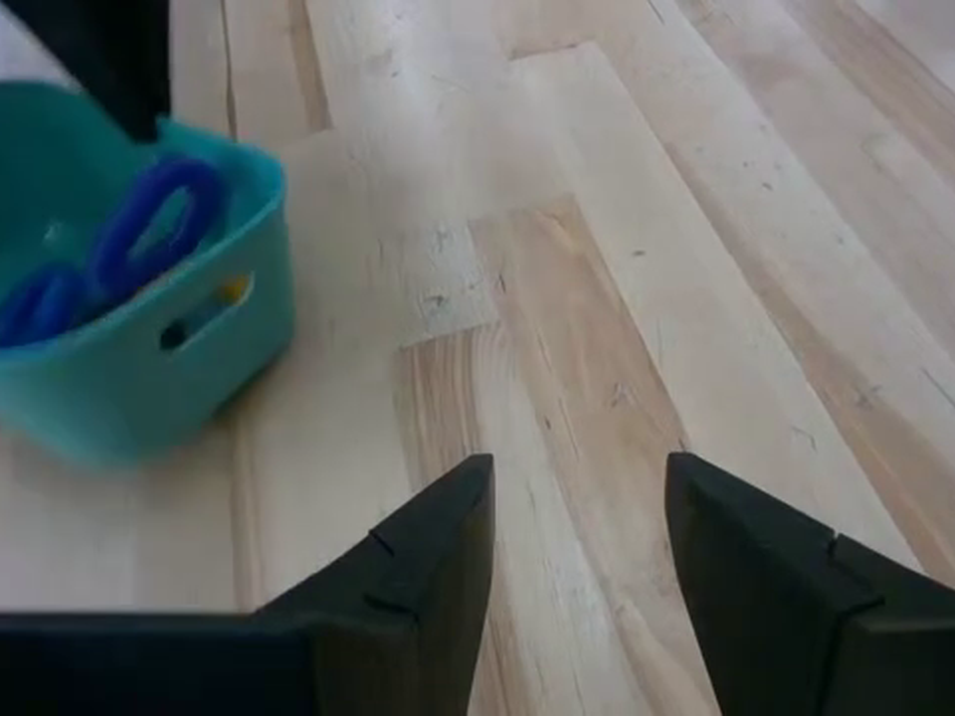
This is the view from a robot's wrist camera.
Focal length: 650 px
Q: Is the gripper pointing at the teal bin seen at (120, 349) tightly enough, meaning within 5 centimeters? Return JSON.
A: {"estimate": false}
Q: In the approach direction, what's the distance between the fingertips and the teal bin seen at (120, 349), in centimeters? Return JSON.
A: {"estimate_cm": 5.3}
